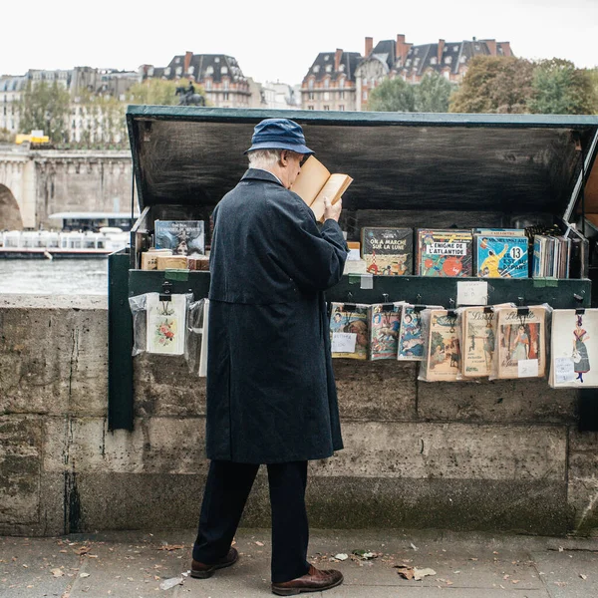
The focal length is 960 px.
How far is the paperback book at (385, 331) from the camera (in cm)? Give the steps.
Endpoints: (385, 304), (385, 359)
Actual size ≈ 23.4 cm
Size in pixels = 359 − 304 = 55 px
Depth = focal length × actual size ÷ size in pixels = 960 × 23.4 ÷ 55 = 408.4 cm
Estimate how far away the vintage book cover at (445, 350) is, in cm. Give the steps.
Endpoints: (442, 309), (442, 381)
Actual size ≈ 30.2 cm
Size in pixels = 381 − 309 = 72 px
Depth = focal length × actual size ÷ size in pixels = 960 × 30.2 ÷ 72 = 402.7 cm
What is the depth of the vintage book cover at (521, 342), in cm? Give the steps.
Endpoints: (521, 306), (521, 378)
Actual size ≈ 29.5 cm
Size in pixels = 378 − 306 = 72 px
Depth = focal length × actual size ÷ size in pixels = 960 × 29.5 ÷ 72 = 393.3 cm
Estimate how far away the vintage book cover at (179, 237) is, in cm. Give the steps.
Endpoints: (154, 237), (204, 237)
Actual size ≈ 24.0 cm
Size in pixels = 204 − 154 = 50 px
Depth = focal length × actual size ÷ size in pixels = 960 × 24.0 ÷ 50 = 460.8 cm
